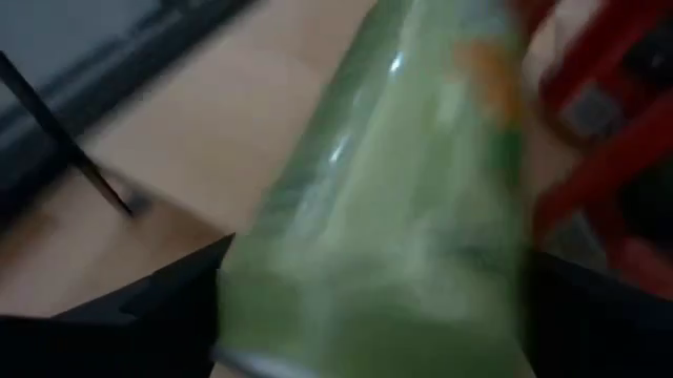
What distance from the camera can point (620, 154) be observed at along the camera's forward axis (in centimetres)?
10.3

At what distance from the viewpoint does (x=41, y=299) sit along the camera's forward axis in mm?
129

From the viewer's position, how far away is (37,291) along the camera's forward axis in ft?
0.428

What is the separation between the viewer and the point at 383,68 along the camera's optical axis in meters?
0.100

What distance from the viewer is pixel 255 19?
183 millimetres

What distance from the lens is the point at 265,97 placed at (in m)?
0.153

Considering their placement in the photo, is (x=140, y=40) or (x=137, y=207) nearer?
(x=137, y=207)

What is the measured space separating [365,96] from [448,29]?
0.040 meters

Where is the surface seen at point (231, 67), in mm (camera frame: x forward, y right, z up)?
(159, -50, 59)

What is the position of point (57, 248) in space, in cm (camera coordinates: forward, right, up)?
(14.0, -11.7, -2.3)

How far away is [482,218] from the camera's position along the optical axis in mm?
84

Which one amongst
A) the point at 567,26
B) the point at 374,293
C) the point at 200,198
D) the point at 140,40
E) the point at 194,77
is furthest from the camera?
the point at 567,26

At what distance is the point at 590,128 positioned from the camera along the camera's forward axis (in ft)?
0.525

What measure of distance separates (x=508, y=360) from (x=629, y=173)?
0.074 metres

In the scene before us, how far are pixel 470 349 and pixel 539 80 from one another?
0.169 m

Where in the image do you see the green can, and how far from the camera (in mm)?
(400, 200), 81 mm

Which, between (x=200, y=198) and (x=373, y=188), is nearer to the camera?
(x=373, y=188)

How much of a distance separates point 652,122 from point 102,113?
8.58 inches
